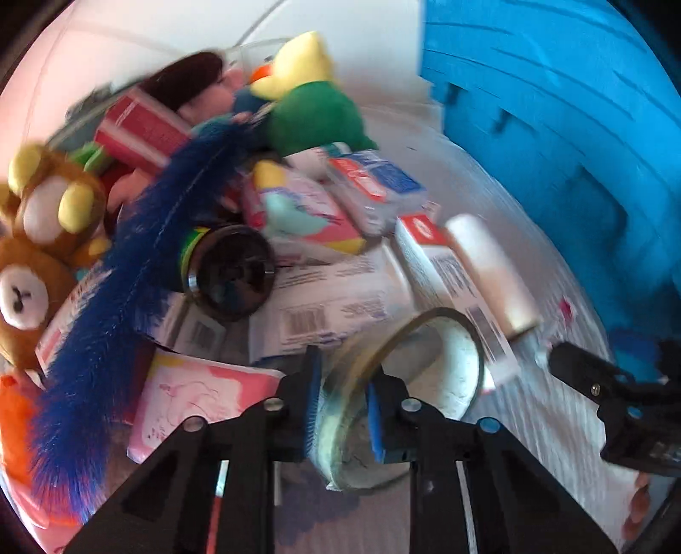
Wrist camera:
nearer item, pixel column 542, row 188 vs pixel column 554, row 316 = pixel column 554, row 316
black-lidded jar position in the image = column 231, row 272
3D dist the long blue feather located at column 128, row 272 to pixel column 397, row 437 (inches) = 5.6
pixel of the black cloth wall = no black cloth wall in view
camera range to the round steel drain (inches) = not visible
